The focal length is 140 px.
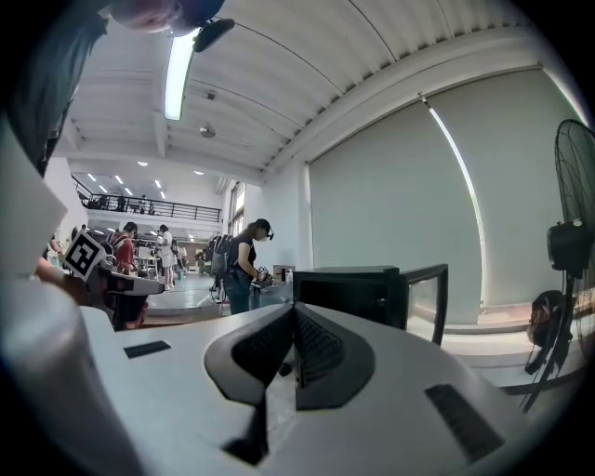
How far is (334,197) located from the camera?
1.704 meters

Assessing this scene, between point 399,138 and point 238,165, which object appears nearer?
point 399,138

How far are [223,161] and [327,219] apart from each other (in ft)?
7.668

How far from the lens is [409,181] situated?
102.8 cm

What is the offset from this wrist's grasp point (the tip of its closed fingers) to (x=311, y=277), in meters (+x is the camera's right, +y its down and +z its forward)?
(0.068, 0.123, 0.442)

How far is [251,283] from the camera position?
56.37 inches

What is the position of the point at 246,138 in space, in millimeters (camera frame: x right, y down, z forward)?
(-812, -1550, 1956)

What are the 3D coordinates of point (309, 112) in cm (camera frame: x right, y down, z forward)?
(16.9, -164.7, 155.1)

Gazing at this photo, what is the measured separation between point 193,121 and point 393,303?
276.8cm

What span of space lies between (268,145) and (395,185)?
2.061 m

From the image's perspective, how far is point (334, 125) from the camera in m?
1.526

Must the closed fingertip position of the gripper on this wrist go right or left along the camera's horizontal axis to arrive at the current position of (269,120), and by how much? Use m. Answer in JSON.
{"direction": "left", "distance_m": 0.384}

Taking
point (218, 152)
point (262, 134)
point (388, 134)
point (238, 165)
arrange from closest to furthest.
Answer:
point (388, 134) → point (262, 134) → point (218, 152) → point (238, 165)

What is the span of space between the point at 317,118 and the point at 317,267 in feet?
6.721

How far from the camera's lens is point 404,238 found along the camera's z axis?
3.463 ft

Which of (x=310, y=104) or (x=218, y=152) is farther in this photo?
(x=218, y=152)

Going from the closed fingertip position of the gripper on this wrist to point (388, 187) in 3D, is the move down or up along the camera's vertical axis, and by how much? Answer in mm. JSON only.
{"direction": "up", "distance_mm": 509}

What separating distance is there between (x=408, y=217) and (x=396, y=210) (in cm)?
12.8

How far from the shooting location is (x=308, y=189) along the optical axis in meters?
2.066

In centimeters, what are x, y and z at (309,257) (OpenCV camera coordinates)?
(16.8, 32.4, 186.3)

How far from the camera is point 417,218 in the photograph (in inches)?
38.41

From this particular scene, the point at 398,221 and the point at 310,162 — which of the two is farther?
the point at 310,162

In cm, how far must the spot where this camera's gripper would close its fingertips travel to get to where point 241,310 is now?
140.4

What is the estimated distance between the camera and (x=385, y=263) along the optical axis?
3.856 feet

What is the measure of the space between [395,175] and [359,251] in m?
0.850

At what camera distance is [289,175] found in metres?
2.181

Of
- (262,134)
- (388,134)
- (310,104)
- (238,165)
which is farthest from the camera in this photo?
(238,165)
